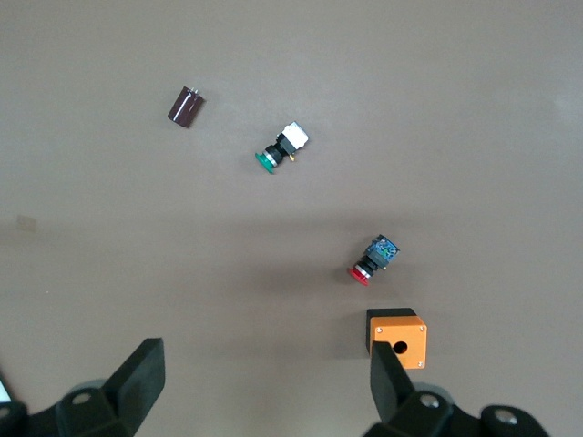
measured depth of the spot at x=284, y=20 - 50 cm
orange box pixel - x=396, y=337
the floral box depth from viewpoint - floral box not visible
